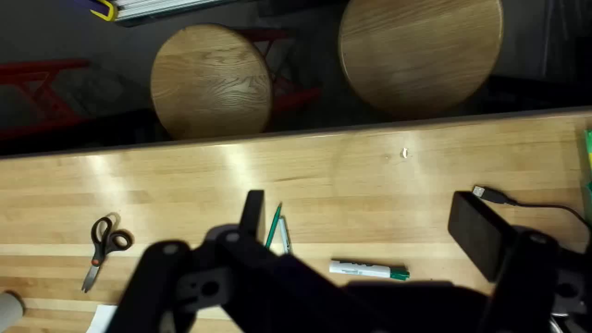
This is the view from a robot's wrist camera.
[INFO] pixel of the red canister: can't see any red canister
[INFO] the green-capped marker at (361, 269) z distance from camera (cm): 51.8
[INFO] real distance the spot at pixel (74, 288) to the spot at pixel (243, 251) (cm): 75.6
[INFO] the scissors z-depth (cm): 63.2
